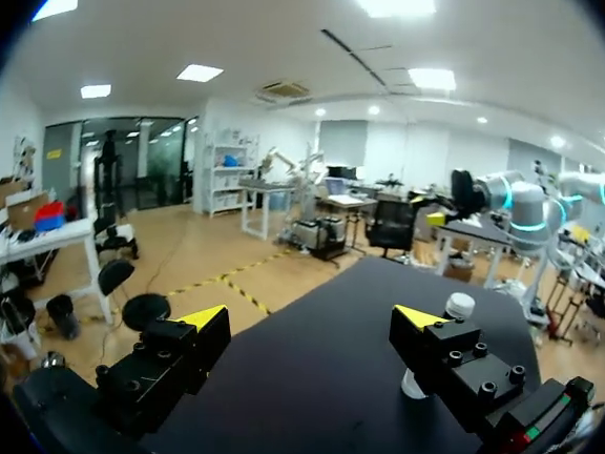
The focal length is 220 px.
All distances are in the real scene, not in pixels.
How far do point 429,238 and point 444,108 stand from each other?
1.769 m

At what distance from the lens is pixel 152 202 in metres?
4.249

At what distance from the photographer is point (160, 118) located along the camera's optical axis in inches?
147.59

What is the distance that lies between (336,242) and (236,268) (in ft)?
3.778

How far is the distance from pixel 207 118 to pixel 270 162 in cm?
200.3

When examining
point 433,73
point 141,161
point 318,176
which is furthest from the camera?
point 141,161

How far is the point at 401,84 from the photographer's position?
2.103m

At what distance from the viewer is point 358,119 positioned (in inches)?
144.10

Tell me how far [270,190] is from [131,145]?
3534 mm

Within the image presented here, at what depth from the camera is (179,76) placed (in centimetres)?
226.4

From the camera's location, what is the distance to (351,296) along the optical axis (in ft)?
1.897

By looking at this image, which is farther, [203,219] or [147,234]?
[203,219]

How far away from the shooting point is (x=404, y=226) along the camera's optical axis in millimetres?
1795

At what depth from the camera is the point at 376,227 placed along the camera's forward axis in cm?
184.7

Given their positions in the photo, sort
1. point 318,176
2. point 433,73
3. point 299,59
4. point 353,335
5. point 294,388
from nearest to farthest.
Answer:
point 294,388 → point 353,335 → point 433,73 → point 299,59 → point 318,176

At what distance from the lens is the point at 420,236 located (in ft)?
8.257

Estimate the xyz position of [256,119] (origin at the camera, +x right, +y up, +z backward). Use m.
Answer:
(-0.903, 2.110, -3.950)

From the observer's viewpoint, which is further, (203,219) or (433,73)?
(203,219)

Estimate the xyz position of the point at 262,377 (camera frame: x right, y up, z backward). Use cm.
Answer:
(-7.1, -26.1, -31.8)

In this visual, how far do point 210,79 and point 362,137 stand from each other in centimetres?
275.5

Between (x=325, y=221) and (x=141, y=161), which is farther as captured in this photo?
(x=141, y=161)

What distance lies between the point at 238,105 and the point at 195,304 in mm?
3600

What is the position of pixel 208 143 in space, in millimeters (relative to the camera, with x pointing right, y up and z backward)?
(-1720, 1517, -3608)
